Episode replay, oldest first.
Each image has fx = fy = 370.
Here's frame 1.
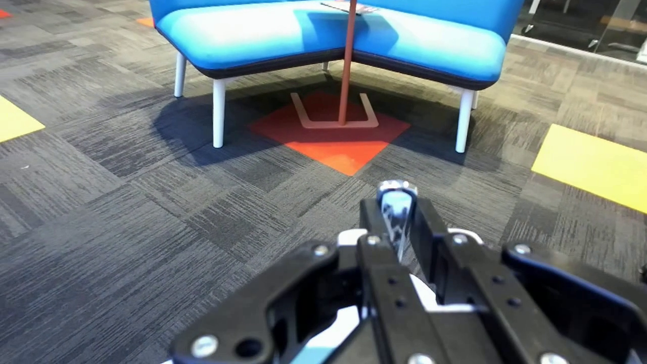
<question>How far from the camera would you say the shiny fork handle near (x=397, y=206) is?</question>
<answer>0.5 feet</answer>
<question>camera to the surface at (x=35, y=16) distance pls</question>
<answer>9.4 feet</answer>
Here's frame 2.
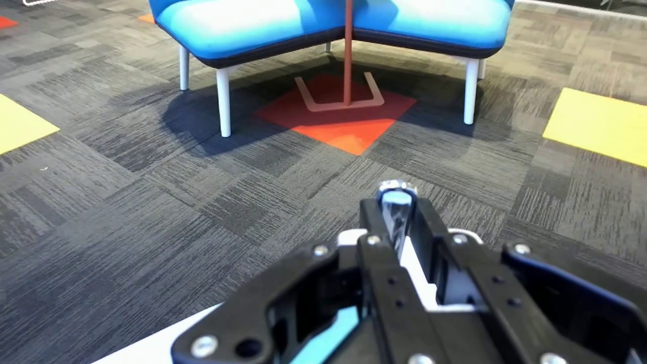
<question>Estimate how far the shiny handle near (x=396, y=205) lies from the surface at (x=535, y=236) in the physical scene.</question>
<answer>4.4 feet</answer>
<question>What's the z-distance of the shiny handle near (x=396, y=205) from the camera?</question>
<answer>0.5 feet</answer>
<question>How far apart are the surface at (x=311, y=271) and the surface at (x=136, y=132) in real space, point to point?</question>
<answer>6.2 feet</answer>
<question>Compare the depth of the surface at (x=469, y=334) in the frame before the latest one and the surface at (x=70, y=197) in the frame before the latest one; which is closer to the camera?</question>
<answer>The surface at (x=469, y=334) in the frame before the latest one</answer>
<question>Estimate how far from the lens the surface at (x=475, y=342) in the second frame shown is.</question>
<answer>0.3 feet</answer>
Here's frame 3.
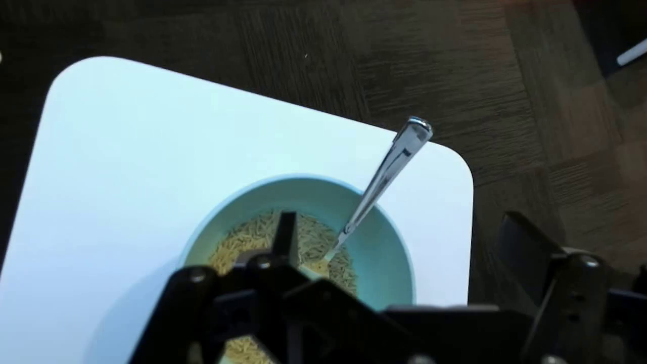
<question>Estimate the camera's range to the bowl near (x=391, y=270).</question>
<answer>1.0 feet</answer>
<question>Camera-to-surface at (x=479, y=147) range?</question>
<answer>4.1 feet</answer>
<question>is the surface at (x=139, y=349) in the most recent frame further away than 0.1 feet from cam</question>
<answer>Yep</answer>
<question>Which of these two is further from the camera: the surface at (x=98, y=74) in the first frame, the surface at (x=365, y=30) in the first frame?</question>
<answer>The surface at (x=98, y=74) in the first frame</answer>
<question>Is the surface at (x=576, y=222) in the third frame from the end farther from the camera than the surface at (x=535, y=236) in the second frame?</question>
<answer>Yep</answer>
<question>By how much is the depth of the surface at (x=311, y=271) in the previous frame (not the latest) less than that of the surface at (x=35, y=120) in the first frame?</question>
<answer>5.3 feet</answer>
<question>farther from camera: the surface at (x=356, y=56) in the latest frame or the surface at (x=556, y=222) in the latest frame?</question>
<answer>The surface at (x=556, y=222) in the latest frame</answer>
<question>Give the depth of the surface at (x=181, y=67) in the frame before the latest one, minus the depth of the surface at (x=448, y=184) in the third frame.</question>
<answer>5.5 feet</answer>
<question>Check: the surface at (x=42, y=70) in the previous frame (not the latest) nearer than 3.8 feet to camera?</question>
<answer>Nope</answer>
